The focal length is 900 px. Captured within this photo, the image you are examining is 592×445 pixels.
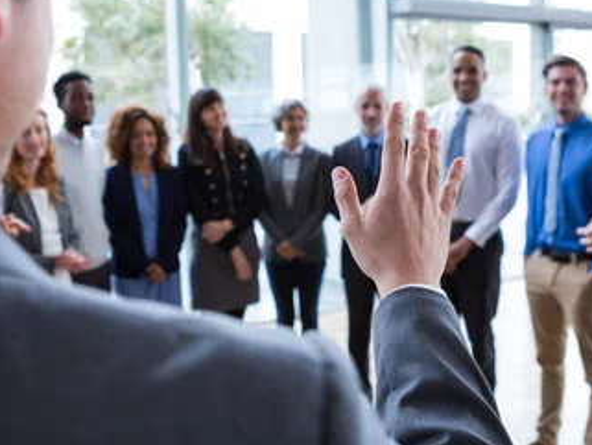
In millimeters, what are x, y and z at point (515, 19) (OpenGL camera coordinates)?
(1897, 1753, -7716)

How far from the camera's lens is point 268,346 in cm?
48

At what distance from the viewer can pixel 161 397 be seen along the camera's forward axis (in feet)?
1.47

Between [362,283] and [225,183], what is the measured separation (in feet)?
2.97

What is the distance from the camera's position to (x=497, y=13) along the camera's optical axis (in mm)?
7587

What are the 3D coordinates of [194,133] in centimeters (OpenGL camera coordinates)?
(-54, 48, -485)

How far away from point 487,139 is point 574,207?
82 cm

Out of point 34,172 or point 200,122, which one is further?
point 200,122

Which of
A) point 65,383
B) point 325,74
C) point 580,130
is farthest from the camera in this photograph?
point 325,74

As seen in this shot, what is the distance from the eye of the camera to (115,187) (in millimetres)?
4503

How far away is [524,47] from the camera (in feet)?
26.4

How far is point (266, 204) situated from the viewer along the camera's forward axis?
16.5ft

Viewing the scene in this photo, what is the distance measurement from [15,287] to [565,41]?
833 centimetres

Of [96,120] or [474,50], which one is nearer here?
[474,50]

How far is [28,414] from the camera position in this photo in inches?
16.8

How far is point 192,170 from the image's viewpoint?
15.7 feet

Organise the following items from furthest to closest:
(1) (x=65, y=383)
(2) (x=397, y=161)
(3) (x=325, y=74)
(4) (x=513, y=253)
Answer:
(4) (x=513, y=253), (3) (x=325, y=74), (2) (x=397, y=161), (1) (x=65, y=383)

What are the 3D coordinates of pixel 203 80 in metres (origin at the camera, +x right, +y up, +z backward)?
(-0.68, 1.05, -6.64)

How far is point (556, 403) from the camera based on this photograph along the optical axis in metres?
4.02

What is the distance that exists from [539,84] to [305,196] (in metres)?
3.85

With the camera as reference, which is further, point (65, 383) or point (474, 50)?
point (474, 50)

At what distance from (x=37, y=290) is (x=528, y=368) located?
530cm

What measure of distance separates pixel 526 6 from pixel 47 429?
7.92m
